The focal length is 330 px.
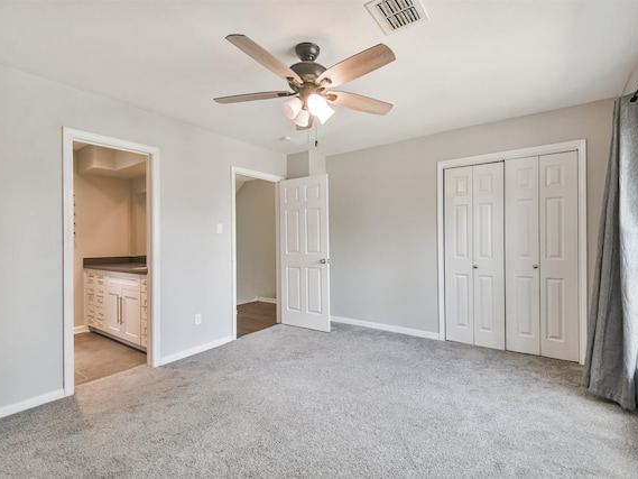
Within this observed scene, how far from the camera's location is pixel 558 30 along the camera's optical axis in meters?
1.89

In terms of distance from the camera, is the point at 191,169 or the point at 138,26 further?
the point at 191,169

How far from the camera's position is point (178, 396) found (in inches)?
99.2

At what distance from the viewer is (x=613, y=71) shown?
2340mm

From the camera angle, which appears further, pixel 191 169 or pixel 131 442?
pixel 191 169

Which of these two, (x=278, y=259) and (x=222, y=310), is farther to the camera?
(x=278, y=259)

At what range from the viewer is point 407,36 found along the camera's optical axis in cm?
193

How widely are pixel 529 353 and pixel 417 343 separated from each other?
107 cm

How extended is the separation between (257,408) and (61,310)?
1.67 m

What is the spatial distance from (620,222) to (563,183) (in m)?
1.00

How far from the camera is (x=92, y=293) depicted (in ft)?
14.0

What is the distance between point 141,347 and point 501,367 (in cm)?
359

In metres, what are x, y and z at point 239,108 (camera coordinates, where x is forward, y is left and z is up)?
(3.00, 0.71, 1.18)

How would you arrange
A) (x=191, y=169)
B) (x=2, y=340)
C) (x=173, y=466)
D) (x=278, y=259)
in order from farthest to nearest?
(x=278, y=259) > (x=191, y=169) > (x=2, y=340) > (x=173, y=466)

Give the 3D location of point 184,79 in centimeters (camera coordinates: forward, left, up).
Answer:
(246, 99, 118)

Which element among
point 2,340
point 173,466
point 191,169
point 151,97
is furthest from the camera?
point 191,169

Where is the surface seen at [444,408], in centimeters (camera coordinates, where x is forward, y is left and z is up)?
(226, -87, -116)

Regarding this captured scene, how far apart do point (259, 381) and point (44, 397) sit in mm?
1533

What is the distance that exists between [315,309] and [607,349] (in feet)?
9.29

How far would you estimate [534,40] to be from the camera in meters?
1.99

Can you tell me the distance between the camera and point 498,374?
9.21ft

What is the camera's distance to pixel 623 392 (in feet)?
7.07

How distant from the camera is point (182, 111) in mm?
3099
